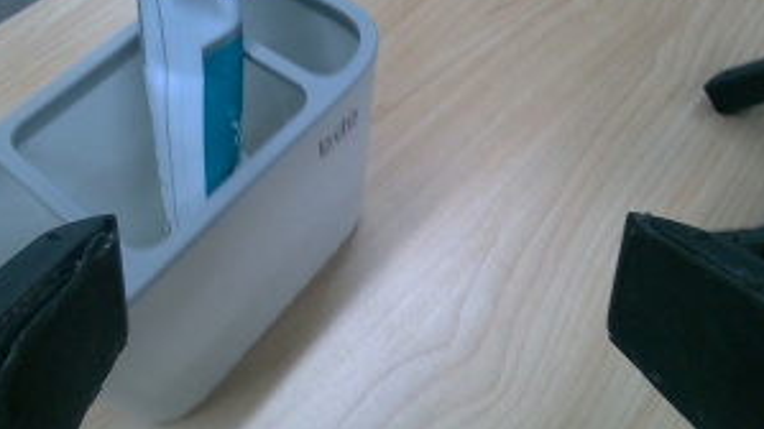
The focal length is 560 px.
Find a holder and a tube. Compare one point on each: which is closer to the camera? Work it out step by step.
Holder: at (277, 233), depth ~ 19.4 cm
Tube: at (192, 42), depth ~ 17.2 cm
Compare the depths: 17.2 < 19.4
Answer: tube
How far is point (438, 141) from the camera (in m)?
0.30
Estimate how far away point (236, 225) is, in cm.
16.9
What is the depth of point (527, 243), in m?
0.26
